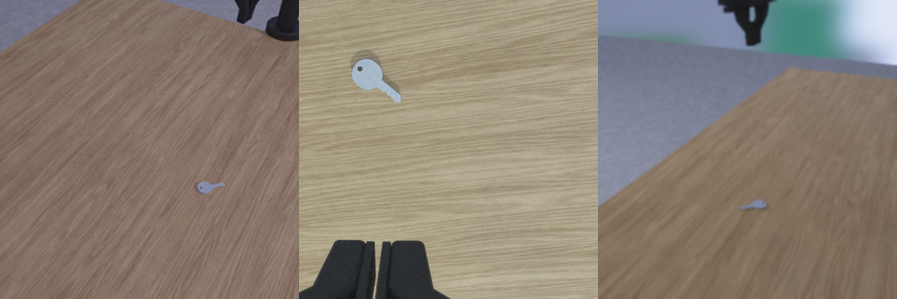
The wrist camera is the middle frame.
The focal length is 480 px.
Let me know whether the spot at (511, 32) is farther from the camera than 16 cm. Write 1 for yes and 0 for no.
1
